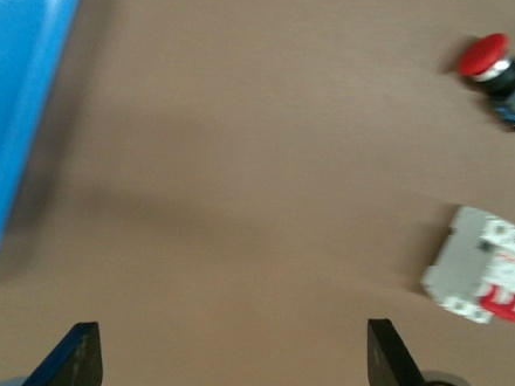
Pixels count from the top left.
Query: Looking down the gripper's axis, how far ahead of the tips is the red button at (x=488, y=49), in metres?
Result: 0.171 m
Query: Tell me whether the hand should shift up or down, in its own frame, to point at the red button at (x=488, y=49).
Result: up
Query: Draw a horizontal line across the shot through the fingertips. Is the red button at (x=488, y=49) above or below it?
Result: above
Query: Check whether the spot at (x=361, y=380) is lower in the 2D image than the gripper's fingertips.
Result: yes
